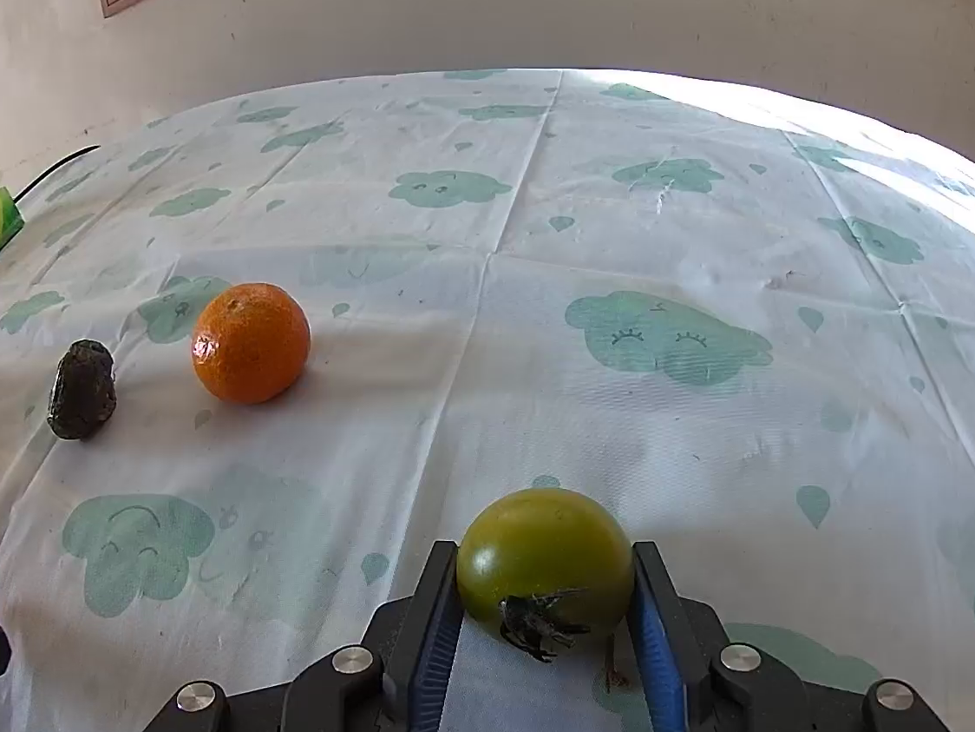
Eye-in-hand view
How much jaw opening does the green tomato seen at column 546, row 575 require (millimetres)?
35 mm
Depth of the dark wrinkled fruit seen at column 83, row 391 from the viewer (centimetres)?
13.8 cm
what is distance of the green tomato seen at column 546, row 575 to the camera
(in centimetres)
9.5 cm
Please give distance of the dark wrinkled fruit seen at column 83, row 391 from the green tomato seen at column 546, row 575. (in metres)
0.174 m
